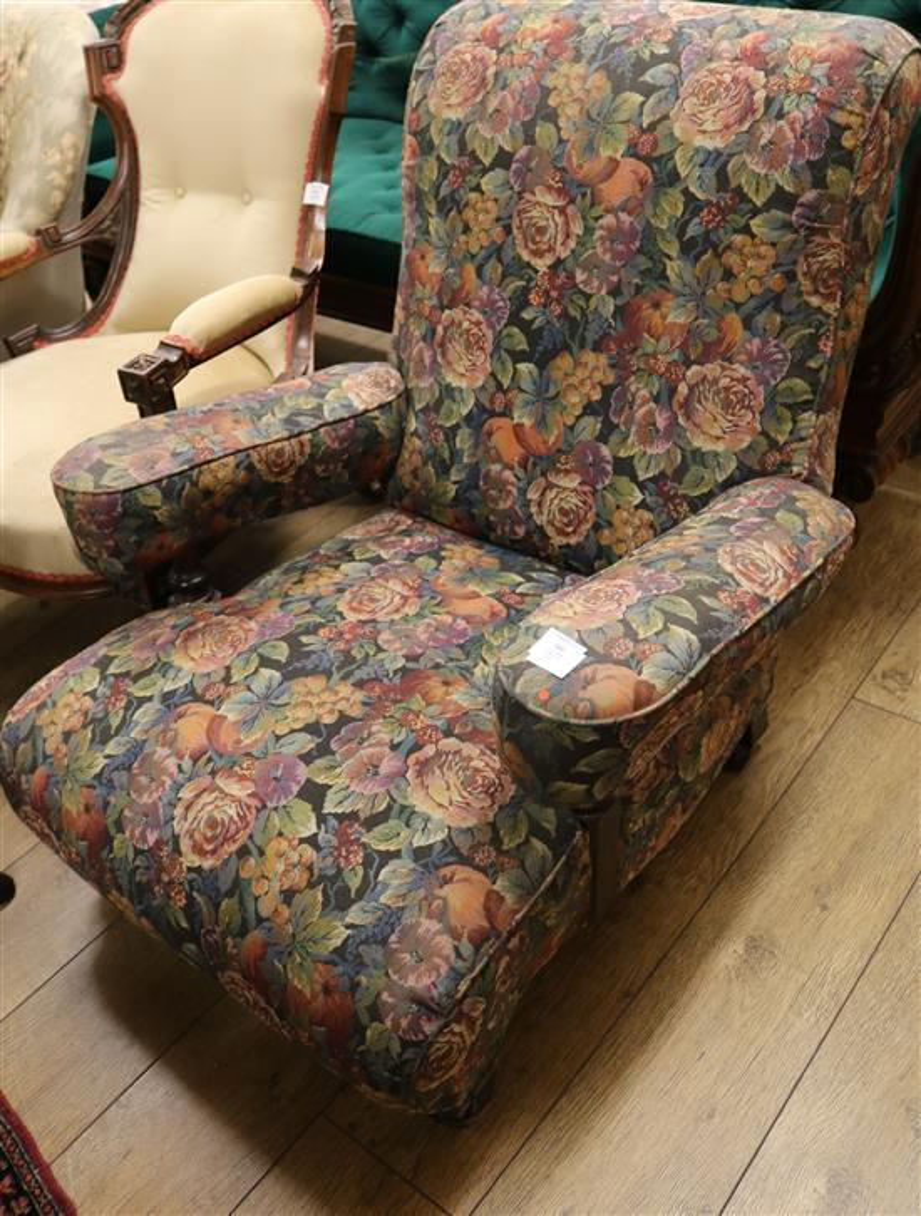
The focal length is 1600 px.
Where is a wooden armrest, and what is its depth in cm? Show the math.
Location: (211, 334)
Edges: (123, 394), (317, 272)
Size in pixels = sqrt((317 - 123)^2 + (394 - 272)^2) = 229 px
Physical size: about 35.0 cm
Depth = focal length * physical size / size in pixels = 1600 * 35.0 / 229 = 244.5 cm
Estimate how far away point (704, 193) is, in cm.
197.6
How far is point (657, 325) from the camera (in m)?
2.053
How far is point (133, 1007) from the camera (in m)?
2.194
